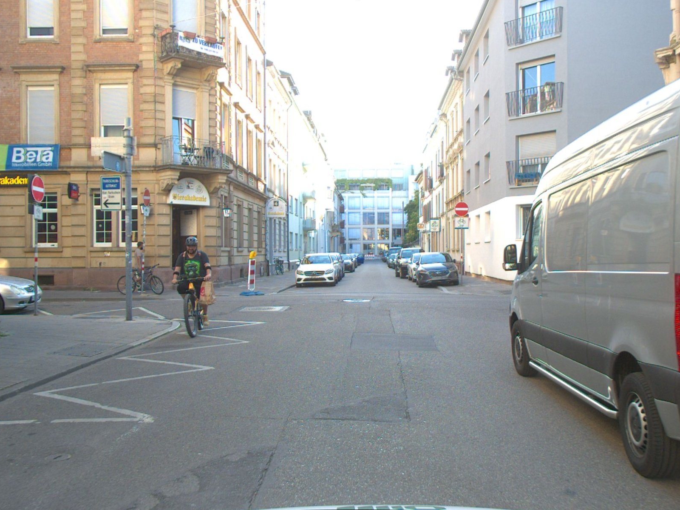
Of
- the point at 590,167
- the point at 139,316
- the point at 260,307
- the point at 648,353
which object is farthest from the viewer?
the point at 260,307

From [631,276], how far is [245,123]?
104 ft

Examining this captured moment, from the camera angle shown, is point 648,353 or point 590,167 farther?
point 590,167

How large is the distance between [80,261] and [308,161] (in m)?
38.0

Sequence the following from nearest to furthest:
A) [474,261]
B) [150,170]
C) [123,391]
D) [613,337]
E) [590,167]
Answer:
[613,337]
[590,167]
[123,391]
[150,170]
[474,261]

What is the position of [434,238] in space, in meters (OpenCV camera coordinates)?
(8.43, -1.43, 61.23)

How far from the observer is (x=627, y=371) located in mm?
5275

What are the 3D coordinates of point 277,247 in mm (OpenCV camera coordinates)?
(-4195, -497, 46321)

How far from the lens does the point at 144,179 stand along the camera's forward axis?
85.7 feet

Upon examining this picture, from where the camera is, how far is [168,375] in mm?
8446

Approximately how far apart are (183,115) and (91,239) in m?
5.80

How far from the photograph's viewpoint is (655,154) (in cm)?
463

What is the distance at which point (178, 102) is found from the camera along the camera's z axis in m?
27.1

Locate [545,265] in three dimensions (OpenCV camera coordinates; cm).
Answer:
(247, 12, 816)

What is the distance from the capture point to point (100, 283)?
26.3 m

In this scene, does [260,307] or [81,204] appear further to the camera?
[81,204]

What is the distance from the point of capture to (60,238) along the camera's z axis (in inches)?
1042

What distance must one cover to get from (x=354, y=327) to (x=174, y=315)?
18.6 feet

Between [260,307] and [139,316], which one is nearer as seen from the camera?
[139,316]

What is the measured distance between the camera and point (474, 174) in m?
35.9

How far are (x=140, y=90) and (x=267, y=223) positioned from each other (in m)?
16.1

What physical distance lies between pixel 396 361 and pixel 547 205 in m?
3.05

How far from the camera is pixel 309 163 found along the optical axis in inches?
2470
